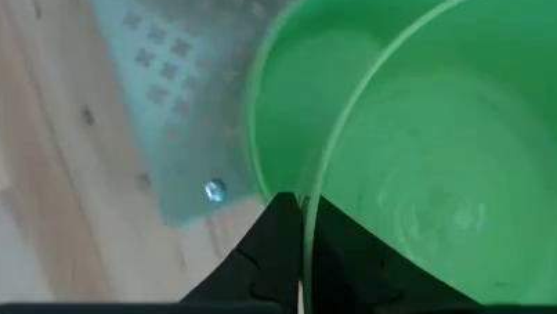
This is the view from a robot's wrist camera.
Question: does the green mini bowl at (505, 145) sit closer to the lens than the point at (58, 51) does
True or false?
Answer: true

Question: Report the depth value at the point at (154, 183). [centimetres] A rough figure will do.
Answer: 19cm

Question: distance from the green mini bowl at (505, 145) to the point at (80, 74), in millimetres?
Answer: 261mm

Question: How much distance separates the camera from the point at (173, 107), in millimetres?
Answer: 188mm

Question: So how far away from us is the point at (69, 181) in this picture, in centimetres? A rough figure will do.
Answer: 29cm

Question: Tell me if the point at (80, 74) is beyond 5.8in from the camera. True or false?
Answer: true

